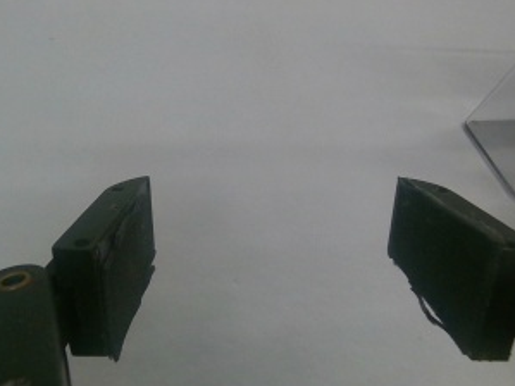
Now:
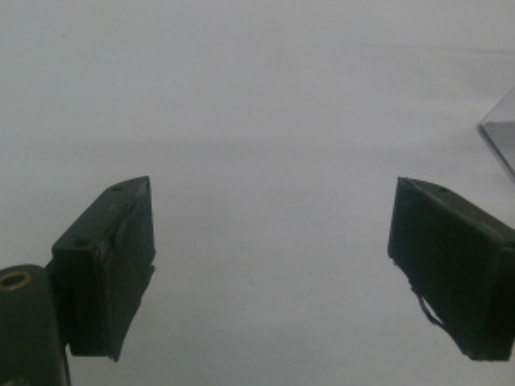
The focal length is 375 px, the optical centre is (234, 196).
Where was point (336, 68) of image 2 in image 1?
[324, 68]
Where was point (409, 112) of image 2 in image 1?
[396, 112]
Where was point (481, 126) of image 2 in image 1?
[466, 125]
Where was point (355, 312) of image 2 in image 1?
[343, 309]
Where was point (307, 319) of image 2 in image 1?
[295, 317]
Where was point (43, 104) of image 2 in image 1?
[32, 107]
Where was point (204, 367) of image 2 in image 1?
[192, 366]
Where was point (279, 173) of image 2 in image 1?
[268, 173]
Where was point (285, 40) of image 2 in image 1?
[273, 42]
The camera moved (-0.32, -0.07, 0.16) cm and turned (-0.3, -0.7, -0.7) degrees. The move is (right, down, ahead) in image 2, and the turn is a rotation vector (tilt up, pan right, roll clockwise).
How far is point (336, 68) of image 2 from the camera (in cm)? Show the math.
Same point in image 1: (324, 68)
Lens distortion: small
With the camera's turn undone = (324, 68) rotated by (0.3, 0.7, 0.7) degrees = (331, 67)
Shift in x = 331 − 336 = -5 px, too small to triangulate
Depth ≈ 23.2 cm
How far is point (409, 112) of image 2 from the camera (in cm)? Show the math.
Same point in image 1: (396, 112)
Lens distortion: small
With the camera's turn undone = (396, 112) rotated by (0.3, 0.7, 0.7) degrees = (403, 112)
Shift in x = 403 − 409 = -6 px, too small to triangulate
Depth ≈ 21.9 cm
